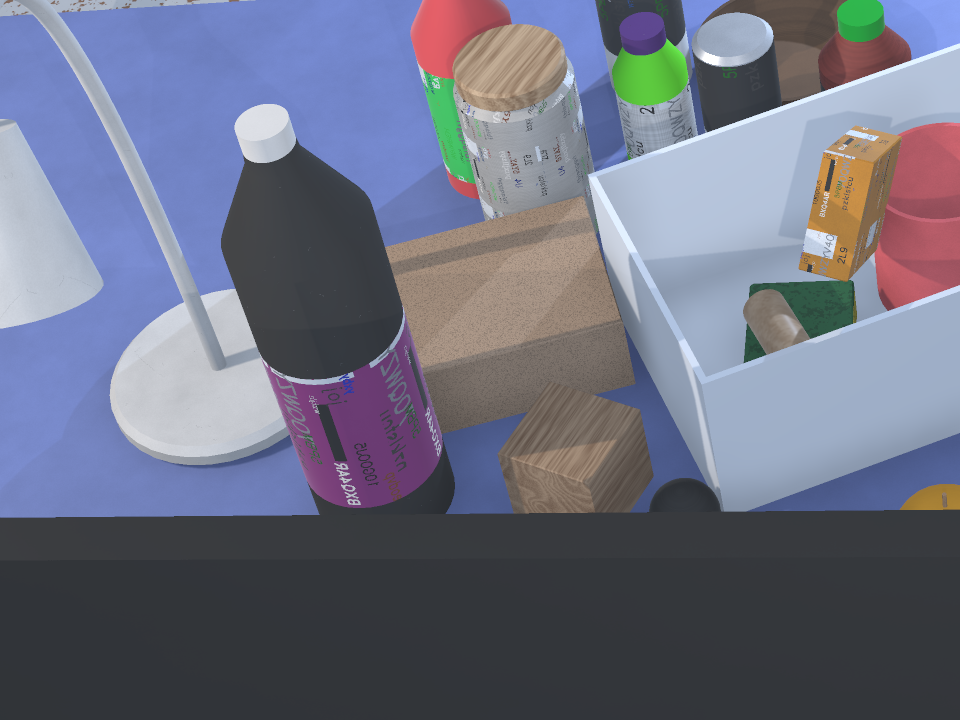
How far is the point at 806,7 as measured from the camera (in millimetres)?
1690

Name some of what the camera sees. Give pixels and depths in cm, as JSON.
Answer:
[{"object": "cube", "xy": [576, 455], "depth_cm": 136.9}, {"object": "bottle", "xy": [331, 328], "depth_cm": 129.5}]

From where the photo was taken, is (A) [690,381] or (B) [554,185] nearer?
(A) [690,381]

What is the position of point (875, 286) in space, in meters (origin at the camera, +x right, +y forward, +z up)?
(0.256, 1.502, 0.048)

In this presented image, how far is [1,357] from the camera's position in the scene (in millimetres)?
1618

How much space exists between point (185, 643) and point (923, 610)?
272 millimetres

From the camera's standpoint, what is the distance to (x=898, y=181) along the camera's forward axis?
1.476 meters

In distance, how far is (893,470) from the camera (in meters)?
1.398

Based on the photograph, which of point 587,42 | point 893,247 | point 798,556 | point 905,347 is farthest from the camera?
point 587,42

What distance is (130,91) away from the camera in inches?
70.89

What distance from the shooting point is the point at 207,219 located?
5.505ft

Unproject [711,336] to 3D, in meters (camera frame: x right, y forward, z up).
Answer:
(0.150, 1.499, 0.015)

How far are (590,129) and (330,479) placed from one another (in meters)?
0.401

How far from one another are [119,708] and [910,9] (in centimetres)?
99.1

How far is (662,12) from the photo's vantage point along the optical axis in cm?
162.3

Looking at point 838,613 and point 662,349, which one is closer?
point 838,613

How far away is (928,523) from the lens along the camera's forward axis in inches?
30.42

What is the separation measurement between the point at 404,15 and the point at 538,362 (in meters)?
0.447
